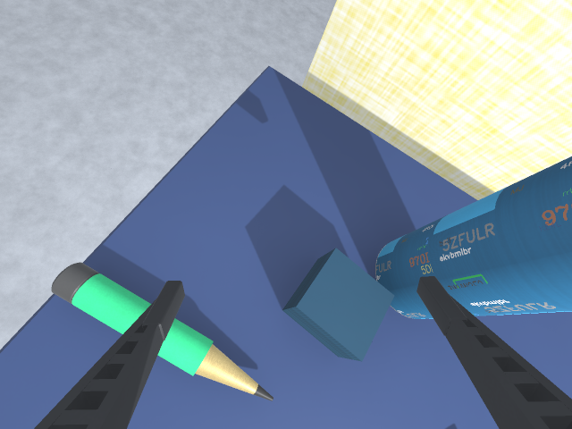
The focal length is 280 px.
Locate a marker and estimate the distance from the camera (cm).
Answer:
(130,307), 12.8 cm

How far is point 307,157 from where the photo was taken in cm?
20.8

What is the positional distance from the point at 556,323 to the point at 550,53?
294 mm

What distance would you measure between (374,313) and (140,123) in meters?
1.161

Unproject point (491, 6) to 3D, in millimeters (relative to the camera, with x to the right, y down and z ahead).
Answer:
(224, -227, 304)

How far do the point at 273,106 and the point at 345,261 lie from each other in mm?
135

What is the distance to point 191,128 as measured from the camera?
1.110 metres

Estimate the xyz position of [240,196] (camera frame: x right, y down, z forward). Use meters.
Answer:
(-0.030, -0.012, 0.182)

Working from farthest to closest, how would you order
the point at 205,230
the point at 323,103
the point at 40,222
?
the point at 40,222 > the point at 323,103 > the point at 205,230

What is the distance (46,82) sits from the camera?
1.019m

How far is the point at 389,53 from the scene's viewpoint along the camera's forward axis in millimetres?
388

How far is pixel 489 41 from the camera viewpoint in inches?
12.90

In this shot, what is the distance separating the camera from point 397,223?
207 mm

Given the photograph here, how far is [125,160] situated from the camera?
38.93 inches

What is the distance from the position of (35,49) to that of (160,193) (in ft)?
4.561

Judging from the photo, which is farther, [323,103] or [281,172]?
[323,103]

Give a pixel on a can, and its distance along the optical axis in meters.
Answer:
(492, 251), 0.108 meters

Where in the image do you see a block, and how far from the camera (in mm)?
(340, 305), 143 mm

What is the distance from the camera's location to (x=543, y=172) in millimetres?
102

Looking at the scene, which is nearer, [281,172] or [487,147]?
[281,172]
